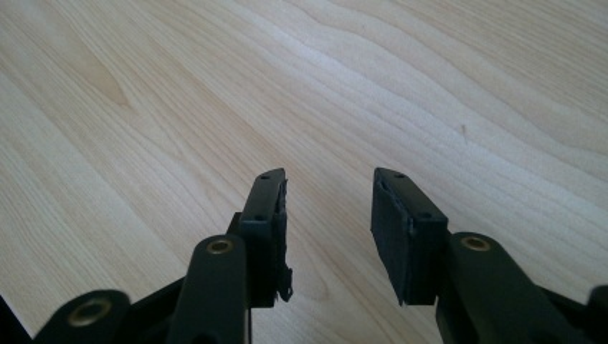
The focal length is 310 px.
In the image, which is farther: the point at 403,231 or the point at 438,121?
the point at 438,121

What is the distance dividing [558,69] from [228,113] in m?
0.17

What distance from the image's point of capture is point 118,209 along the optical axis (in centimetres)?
16.7

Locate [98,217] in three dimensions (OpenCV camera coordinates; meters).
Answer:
(-0.111, 0.024, 0.168)

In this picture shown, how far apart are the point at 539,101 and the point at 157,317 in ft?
0.59

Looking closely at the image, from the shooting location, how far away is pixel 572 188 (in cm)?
13.8

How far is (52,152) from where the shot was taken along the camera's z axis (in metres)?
0.18

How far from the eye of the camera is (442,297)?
2.79 inches

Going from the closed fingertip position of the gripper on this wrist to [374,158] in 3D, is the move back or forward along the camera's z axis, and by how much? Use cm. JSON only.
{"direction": "forward", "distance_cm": 4.2}

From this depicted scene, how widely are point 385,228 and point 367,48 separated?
0.12 metres

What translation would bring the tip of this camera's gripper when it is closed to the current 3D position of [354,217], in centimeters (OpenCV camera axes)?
(1.6, 1.3, 3.7)

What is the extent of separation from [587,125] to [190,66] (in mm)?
204

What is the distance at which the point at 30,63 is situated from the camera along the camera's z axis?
7.79 inches

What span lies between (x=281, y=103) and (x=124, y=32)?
0.11m

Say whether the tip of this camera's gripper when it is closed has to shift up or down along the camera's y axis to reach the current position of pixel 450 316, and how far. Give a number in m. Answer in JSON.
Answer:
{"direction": "down", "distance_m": 0.022}

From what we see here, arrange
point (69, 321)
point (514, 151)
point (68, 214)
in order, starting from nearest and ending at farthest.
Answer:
point (69, 321) < point (514, 151) < point (68, 214)

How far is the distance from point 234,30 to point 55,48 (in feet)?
0.39

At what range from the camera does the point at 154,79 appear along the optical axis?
181 millimetres

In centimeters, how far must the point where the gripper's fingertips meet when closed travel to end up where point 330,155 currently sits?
4.8

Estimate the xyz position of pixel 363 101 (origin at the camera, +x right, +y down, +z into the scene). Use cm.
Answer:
(3.1, -3.7, 16.1)

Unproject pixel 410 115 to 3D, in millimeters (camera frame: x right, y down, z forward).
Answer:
(54, -29, 156)

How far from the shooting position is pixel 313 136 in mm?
161

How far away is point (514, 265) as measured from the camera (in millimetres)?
62

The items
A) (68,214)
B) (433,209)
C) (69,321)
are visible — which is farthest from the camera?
(68,214)

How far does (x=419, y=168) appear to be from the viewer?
0.15 m

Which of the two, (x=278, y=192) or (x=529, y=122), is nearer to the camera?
(x=278, y=192)

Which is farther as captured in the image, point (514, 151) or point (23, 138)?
point (23, 138)
